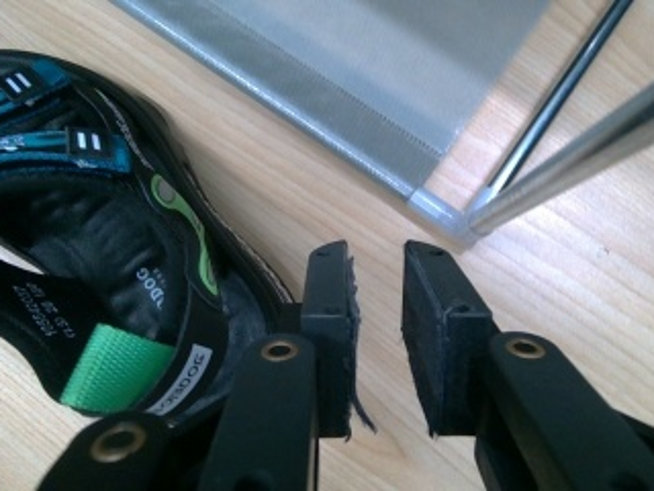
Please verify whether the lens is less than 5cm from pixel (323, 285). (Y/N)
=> N
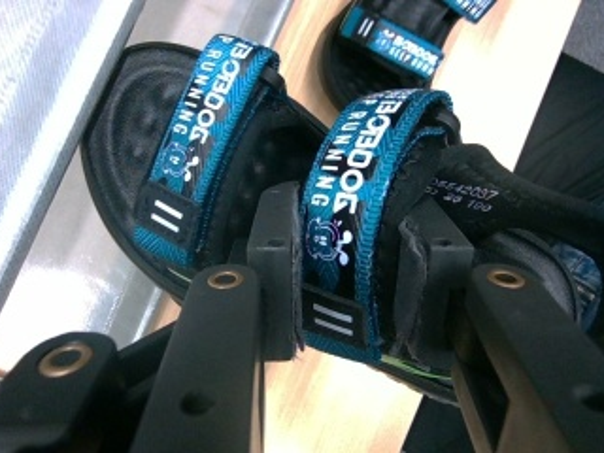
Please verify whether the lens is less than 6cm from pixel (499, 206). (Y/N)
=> N
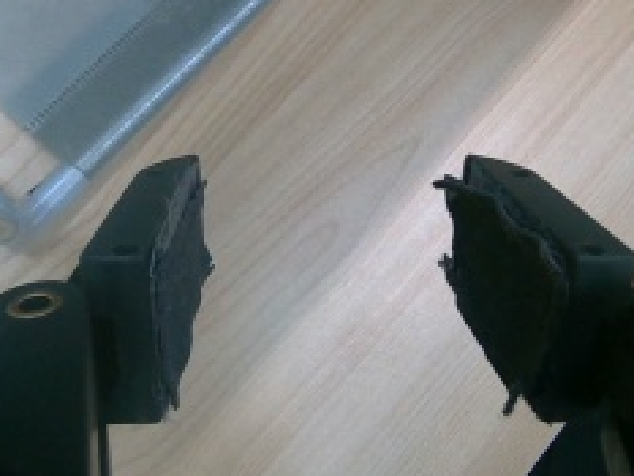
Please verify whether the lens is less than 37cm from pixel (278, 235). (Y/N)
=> Y
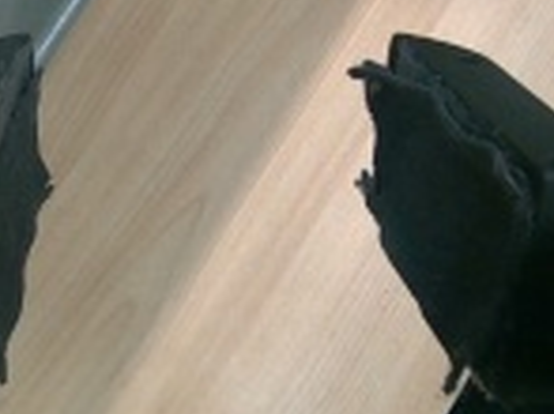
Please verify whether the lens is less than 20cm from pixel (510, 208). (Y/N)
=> Y
